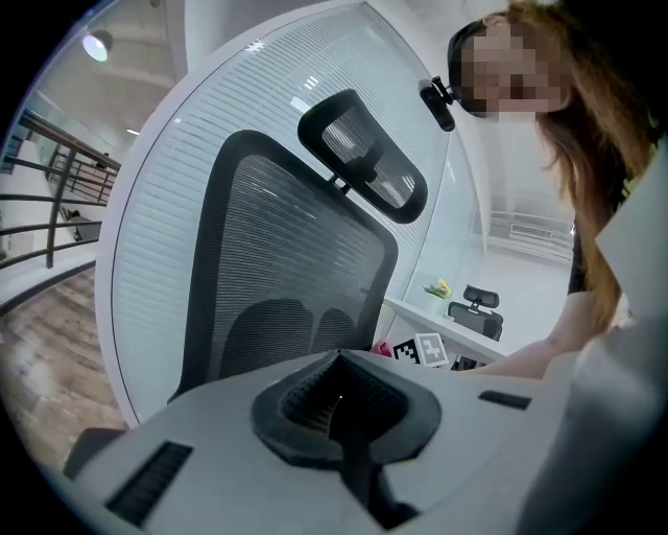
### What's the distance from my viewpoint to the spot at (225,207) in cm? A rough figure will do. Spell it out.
twenty-one centimetres

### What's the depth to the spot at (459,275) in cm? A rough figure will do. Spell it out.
one hundred fifty-one centimetres

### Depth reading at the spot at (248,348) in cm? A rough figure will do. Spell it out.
twenty-three centimetres

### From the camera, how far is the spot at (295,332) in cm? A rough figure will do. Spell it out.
twenty-nine centimetres

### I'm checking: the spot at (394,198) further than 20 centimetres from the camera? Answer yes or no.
yes

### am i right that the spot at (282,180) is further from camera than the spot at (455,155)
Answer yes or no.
no

